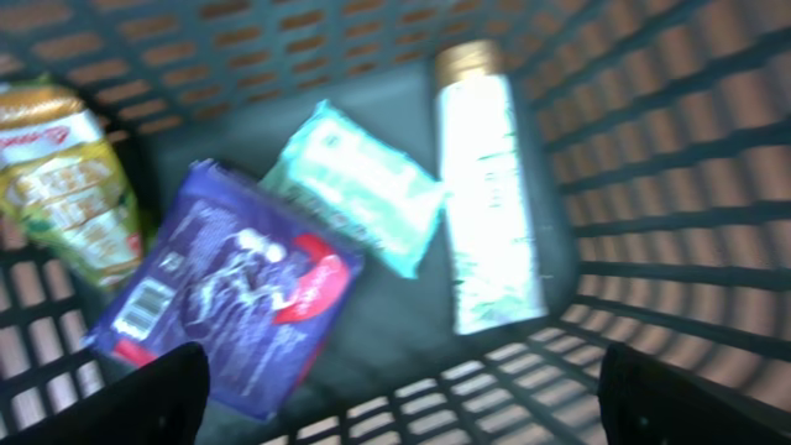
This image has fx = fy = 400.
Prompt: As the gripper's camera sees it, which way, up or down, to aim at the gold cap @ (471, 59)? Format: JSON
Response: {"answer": "up"}

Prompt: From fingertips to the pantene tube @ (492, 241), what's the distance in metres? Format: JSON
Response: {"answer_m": 0.209}

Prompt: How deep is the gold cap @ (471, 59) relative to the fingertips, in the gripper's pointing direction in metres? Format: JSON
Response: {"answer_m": 0.242}

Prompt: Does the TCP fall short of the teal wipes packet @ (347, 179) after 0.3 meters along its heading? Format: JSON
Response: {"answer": false}

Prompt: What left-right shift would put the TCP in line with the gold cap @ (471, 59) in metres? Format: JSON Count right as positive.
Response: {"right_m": 0.054}

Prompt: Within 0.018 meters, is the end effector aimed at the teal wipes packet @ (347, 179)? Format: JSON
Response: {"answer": false}

